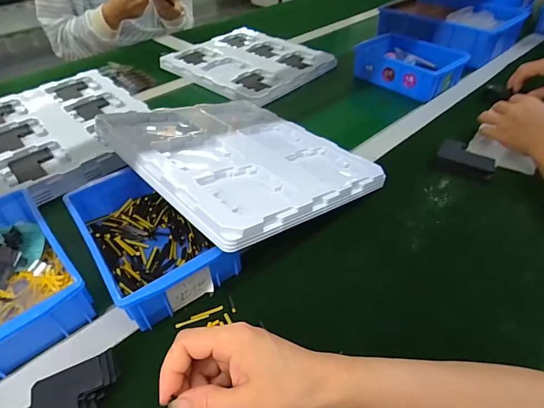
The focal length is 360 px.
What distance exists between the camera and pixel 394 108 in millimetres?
814

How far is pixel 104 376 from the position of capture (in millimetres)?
304

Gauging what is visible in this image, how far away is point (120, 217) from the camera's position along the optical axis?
0.464m

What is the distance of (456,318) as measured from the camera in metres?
0.361

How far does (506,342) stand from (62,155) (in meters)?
0.640

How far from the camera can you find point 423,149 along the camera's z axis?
57.7cm

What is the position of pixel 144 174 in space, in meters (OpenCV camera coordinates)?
(-0.151, -0.035, 0.423)

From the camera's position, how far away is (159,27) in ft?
4.063

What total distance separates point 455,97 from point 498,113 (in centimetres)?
19.0

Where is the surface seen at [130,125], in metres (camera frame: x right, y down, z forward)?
(-0.204, -0.113, 0.513)

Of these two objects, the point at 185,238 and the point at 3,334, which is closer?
the point at 3,334

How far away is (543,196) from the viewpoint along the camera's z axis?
484 millimetres

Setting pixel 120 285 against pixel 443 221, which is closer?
pixel 120 285

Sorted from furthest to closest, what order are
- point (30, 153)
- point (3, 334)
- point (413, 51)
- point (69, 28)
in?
point (69, 28)
point (413, 51)
point (30, 153)
point (3, 334)

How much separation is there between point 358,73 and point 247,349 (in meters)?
0.730

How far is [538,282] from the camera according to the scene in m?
0.379

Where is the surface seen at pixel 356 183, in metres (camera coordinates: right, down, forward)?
(0.110, -0.027, 0.462)

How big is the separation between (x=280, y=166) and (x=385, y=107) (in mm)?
478

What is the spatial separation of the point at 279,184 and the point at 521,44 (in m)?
1.025

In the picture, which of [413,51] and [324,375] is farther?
[413,51]

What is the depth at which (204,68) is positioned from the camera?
82.2 centimetres

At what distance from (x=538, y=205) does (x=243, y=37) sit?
82.7 cm

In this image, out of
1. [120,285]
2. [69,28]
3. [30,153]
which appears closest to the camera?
[120,285]
